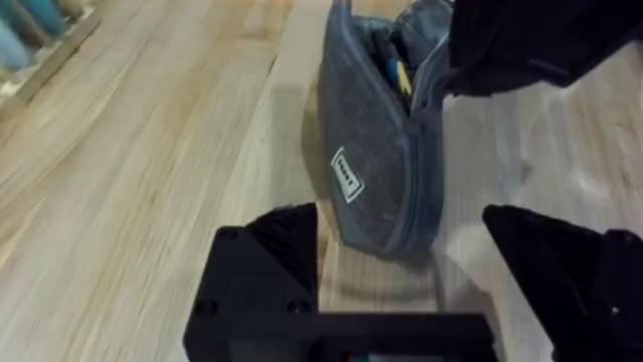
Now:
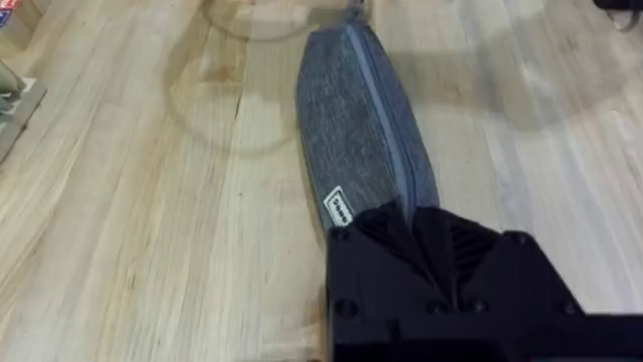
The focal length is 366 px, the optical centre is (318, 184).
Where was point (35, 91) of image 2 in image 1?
[91, 19]
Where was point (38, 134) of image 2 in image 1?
[87, 58]
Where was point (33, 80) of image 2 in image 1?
[92, 10]
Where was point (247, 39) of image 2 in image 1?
[291, 8]
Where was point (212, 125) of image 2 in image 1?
[246, 77]
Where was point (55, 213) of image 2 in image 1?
[93, 128]
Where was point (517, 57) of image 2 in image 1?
hidden
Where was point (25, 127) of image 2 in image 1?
[77, 50]
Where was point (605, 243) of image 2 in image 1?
hidden
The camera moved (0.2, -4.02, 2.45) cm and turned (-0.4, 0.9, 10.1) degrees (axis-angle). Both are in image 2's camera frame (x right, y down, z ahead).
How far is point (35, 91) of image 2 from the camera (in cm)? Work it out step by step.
In image 1: (91, 19)
Lens distortion: small
With the camera's turn undone = (91, 19) rotated by (0.4, -0.9, -10.1) degrees = (56, 58)
Shift in y = 58 - 91 = -33 px
Pixels from centre = 58 - 184 = -126 px
Depth = (focal length * move down - pixels from centre * move ahead) / shift = (366 * (-4.02) - (-126) * 2.45) / (-33) = (-1471.32 - (-308.7)) / (-33) = -1162.62 / (-33) = 35.2 cm
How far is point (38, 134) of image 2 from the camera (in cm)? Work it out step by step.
In image 1: (87, 58)
Lens distortion: small
With the camera's turn undone = (87, 58) rotated by (0.4, -0.9, -10.1) degrees = (59, 97)
Shift in y = 97 - 134 = -37 px
Pixels from centre = 97 - 184 = -87 px
Depth = (focal length * move down - pixels from centre * move ahead) / shift = (366 * (-4.02) - (-87) * 2.45) / (-37) = (-1471.32 - (-213.15)) / (-37) = -1258.17 / (-37) = 34.0 cm
